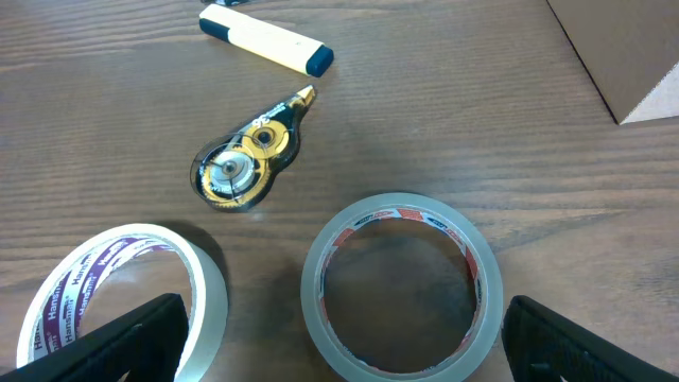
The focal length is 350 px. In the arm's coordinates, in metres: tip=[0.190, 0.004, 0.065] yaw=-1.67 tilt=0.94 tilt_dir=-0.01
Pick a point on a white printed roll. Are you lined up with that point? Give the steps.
White printed roll: pixel (207, 292)
Spot straight below the gripper: (359, 337)
Gap right in the image ≈ -0.069 m
Gap up in the image ≈ 0.018 m
Image right, in the arm's axes = (cos(yaw), sin(yaw)) = (cos(-1.67), sin(-1.67)) = (-0.099, -0.995)
Image up, in the arm's axes = (-sin(yaw), cos(yaw)) = (0.995, -0.099)
Move = gap right * image right + gap up * image up = -0.069 * (-0.099, -0.995) + 0.018 * (0.995, -0.099) = (0.025, 0.067) m
Goal = tip + move = (0.190, 0.004) + (0.025, 0.067) = (0.215, 0.071) m
Distance to move = sqrt(0.025^2 + 0.067^2) = 0.072 m
Lined up (within 0.02 m)? 0.072 >= 0.02, so no
